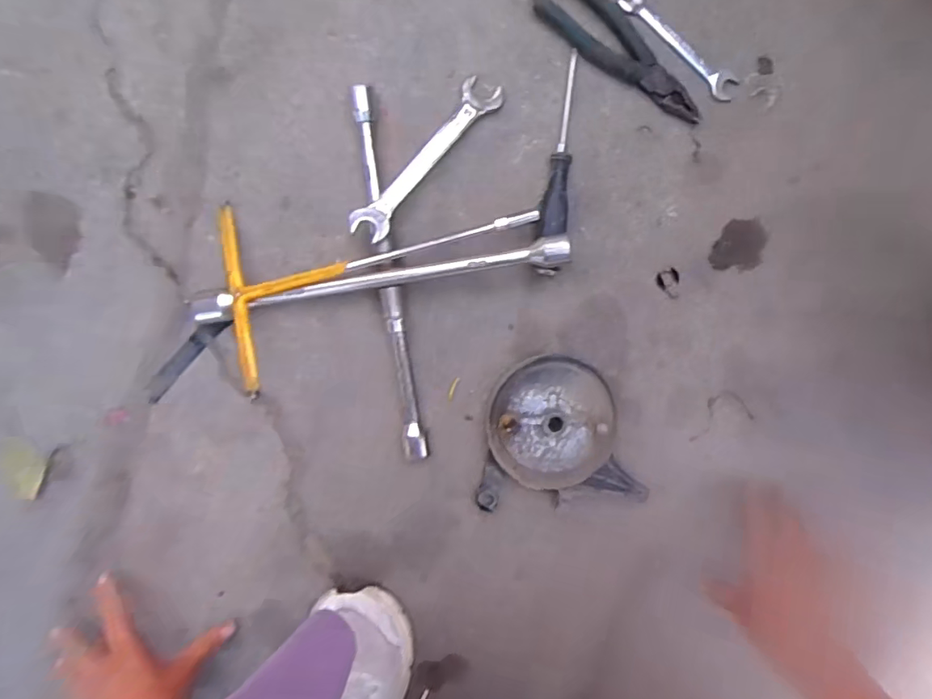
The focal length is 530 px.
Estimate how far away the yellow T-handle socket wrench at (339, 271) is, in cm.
47.6
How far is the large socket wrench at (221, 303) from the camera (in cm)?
48.4
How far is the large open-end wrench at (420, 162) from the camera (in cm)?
49.0
